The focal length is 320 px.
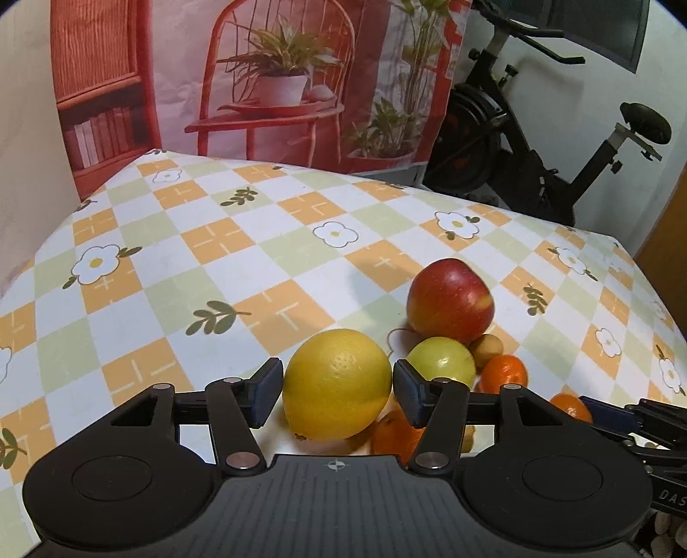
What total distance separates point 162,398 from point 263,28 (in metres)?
0.76

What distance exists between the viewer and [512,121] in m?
0.96

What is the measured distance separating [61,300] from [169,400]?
226 millimetres

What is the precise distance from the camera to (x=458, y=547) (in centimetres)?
3.6

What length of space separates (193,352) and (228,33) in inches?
26.11

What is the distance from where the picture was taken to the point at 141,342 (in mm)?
195

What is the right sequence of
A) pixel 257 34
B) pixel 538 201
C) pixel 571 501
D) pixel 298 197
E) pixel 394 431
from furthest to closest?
pixel 538 201, pixel 257 34, pixel 298 197, pixel 394 431, pixel 571 501

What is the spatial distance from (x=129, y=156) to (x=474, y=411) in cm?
72.8

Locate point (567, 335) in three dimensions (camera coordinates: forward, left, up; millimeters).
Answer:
(251, -224, -44)

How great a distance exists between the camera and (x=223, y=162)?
40.2 centimetres

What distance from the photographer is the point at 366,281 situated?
268 millimetres

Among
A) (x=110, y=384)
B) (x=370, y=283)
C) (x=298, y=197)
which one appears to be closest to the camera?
(x=110, y=384)

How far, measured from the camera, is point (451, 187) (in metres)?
1.29

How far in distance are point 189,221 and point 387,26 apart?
84.3 centimetres

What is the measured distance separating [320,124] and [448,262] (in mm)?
763

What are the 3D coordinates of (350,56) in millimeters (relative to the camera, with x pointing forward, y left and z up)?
(705, -37, 632)

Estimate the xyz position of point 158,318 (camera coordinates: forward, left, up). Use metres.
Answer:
(0.211, 0.131, -0.021)

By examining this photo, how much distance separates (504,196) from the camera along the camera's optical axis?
44.55 inches

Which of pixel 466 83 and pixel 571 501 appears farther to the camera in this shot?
pixel 466 83

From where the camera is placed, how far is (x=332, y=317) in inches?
9.30

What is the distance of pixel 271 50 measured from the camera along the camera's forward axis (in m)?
0.58

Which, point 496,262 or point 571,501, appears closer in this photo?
point 571,501
